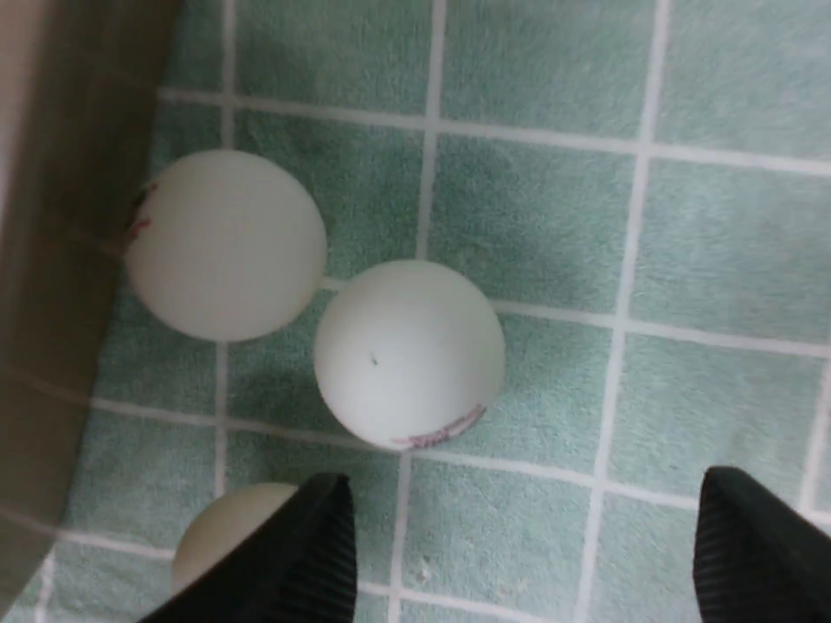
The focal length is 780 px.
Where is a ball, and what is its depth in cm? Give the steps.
Location: (407, 394)
Endpoints: (374, 268), (443, 440)
Apparent size = sqrt((443 - 374)^2 + (440 - 268)^2) = 185 px
Actual size: about 3.8 cm
Distance from the camera = focal length * actual size / apparent size = 780 * 3.8 / 185 = 16.0 cm
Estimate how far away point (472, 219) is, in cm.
18.2
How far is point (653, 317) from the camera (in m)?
0.182
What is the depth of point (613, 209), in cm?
17.8
